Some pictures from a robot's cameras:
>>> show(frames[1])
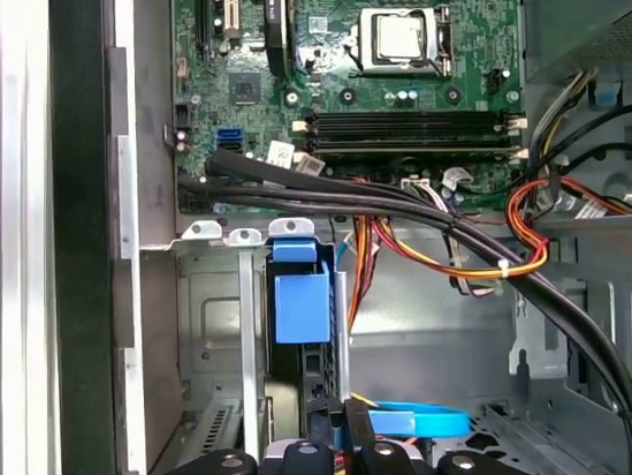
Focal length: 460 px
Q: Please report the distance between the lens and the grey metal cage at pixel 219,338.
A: Its depth is about 325 mm.
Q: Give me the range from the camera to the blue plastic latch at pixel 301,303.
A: I'd estimate 174 mm.
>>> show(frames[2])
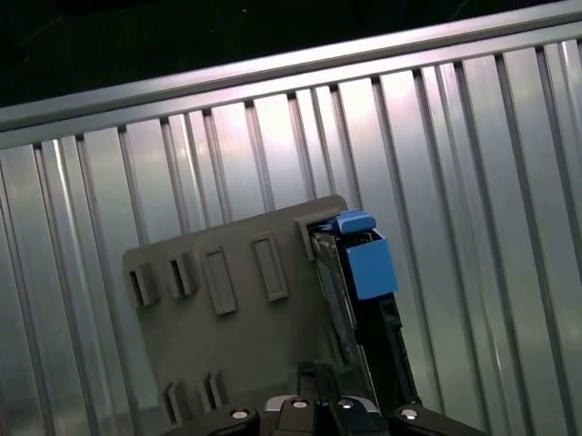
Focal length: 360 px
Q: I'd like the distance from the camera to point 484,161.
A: Approximately 334 mm.
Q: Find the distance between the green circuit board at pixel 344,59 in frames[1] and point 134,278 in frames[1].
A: Looks like 226 mm.
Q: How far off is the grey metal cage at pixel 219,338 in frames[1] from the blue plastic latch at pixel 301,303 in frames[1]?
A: Roughly 170 mm in a straight line.
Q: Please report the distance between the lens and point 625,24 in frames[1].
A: Close to 247 mm.
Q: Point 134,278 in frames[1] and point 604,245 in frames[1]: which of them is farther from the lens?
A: Point 604,245 in frames[1] is the more distant one.
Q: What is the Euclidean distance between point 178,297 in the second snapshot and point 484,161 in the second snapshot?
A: approx 308 mm
